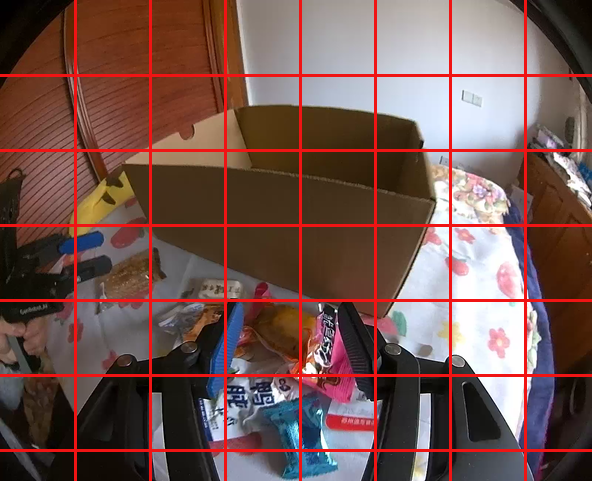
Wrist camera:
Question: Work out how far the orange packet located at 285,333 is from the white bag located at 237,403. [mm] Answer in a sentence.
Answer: The distance from the orange packet located at 285,333 to the white bag located at 237,403 is 62 mm.

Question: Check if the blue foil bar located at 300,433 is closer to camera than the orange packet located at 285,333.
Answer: yes

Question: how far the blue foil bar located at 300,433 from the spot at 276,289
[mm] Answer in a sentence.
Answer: In the real scene, the blue foil bar located at 300,433 and the spot at 276,289 are separated by 132 mm, point to point.

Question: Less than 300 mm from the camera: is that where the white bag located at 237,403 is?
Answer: yes

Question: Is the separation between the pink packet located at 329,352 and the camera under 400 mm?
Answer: yes

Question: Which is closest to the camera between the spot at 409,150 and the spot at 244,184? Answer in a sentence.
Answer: The nearer to the camera, of the spot at 409,150 and the spot at 244,184, is the spot at 244,184.

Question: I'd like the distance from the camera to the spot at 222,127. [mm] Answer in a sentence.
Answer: The distance between the camera and the spot at 222,127 comes out to 332 mm.

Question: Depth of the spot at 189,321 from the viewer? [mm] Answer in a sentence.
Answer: The camera sees the spot at 189,321 at a depth of 173 mm.

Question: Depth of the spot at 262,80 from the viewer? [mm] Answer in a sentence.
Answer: Measured from the camera, the spot at 262,80 is 1673 mm away.

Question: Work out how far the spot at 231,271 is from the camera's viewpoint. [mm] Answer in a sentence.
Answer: The distance from the camera to the spot at 231,271 is 233 mm.

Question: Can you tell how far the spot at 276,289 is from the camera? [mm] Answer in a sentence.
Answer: From the lens, the spot at 276,289 is about 213 mm away.

